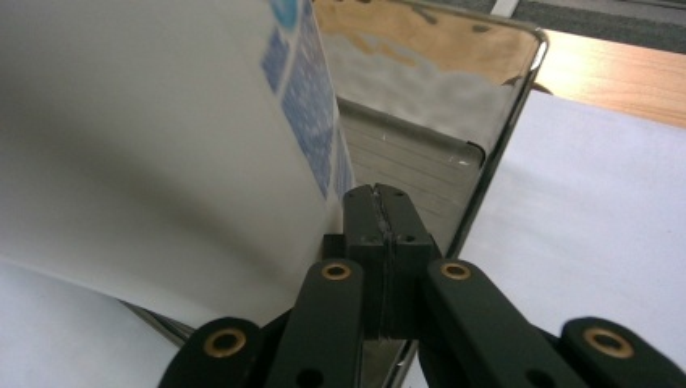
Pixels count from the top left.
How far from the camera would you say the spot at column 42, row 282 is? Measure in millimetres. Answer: 185 mm
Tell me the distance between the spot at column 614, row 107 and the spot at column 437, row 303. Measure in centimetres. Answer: 23.7 cm
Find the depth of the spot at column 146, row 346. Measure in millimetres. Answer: 163 mm
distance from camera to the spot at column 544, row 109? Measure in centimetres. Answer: 20.7 cm
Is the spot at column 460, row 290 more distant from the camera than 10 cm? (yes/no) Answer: no
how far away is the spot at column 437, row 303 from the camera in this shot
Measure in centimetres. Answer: 6.6 cm
